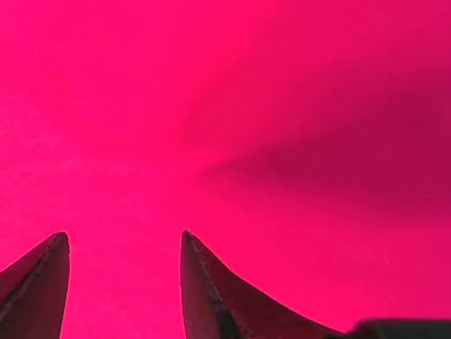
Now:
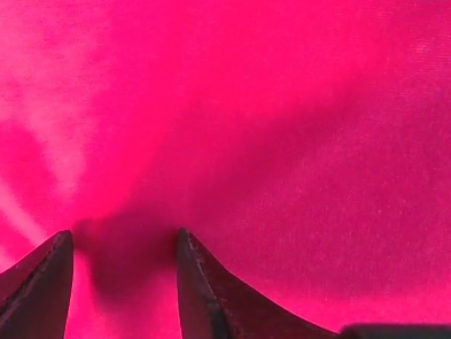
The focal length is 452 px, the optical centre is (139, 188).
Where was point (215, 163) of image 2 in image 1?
hidden
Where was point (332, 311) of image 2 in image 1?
out of view
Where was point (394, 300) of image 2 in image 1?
out of view
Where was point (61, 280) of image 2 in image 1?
on the gripper
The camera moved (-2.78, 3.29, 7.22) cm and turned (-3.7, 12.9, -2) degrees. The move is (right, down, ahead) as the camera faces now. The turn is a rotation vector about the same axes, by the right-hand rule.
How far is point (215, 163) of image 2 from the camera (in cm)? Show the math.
Match in image 1: hidden, so can't triangulate
Depth: about 13.0 cm
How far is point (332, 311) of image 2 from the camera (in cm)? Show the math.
Match in image 1: out of view, so can't triangulate
Depth: about 14.4 cm
